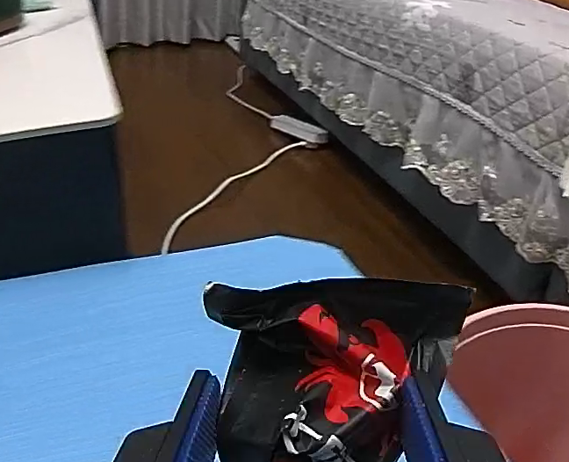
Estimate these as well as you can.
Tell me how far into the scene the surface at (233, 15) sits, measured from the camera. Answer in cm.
Approximately 212.1 cm
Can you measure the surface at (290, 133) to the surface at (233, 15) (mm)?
Approximately 1066 mm
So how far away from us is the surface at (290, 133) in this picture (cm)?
Approximately 131.3 cm
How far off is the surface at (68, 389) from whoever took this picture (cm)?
Approximately 25.5 cm
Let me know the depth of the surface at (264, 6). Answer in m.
Approximately 1.449 m
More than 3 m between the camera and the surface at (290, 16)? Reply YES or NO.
NO
